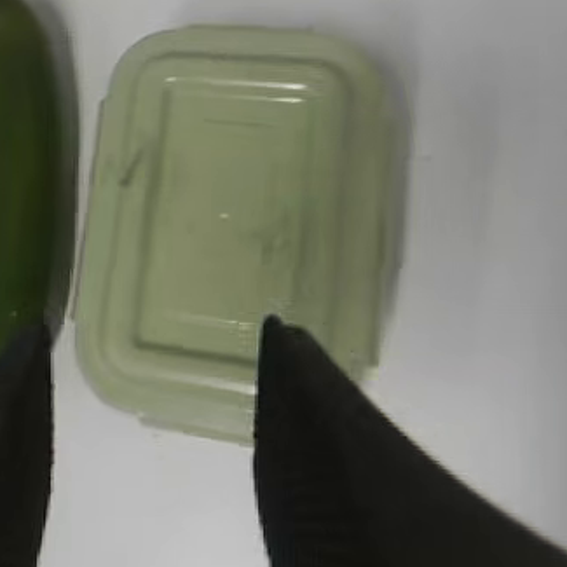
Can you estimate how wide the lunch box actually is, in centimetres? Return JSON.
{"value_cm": 12.7}
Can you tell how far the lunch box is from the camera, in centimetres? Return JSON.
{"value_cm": 30.0}
